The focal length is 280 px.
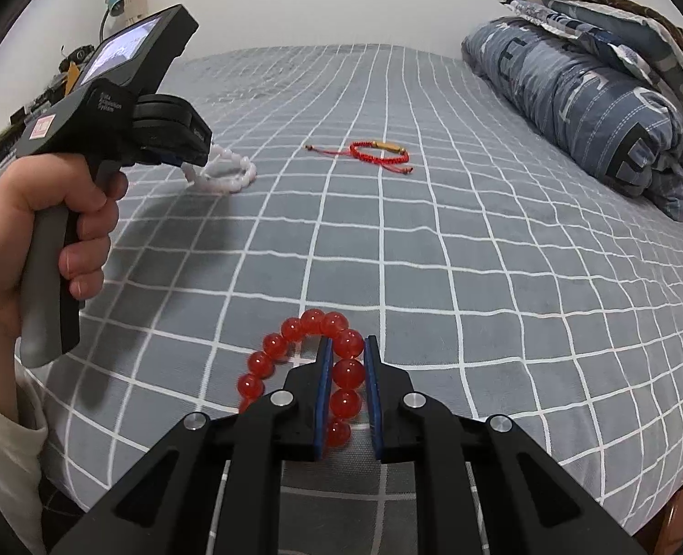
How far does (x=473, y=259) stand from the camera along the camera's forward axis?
7.74 inches

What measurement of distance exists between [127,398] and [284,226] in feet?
0.55

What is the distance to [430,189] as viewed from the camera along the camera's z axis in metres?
0.25

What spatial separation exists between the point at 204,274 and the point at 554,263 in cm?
28.2

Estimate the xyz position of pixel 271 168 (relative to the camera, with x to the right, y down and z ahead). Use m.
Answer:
(-0.074, -0.114, 0.273)

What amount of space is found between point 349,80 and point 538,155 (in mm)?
522

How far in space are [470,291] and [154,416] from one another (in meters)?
0.21

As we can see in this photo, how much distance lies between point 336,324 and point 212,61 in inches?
48.57

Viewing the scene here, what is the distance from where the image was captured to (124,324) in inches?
5.98

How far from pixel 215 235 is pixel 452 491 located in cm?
22.0

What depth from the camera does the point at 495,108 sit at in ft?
1.84

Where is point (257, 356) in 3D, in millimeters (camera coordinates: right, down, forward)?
(-44, 41, 138)

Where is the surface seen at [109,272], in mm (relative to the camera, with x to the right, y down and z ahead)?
(-200, -4, 182)

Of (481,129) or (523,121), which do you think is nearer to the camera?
(481,129)

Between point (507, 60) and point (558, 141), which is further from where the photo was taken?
point (507, 60)

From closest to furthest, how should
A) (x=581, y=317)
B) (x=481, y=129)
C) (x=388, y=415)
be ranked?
(x=388, y=415) < (x=581, y=317) < (x=481, y=129)

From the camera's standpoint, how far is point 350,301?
0.17 m

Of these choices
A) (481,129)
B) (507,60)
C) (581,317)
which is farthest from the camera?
(507,60)

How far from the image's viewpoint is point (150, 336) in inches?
5.84

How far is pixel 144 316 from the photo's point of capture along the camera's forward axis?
15.8cm

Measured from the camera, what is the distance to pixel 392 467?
0.353 ft

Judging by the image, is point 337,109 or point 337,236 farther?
point 337,109

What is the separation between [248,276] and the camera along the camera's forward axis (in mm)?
183
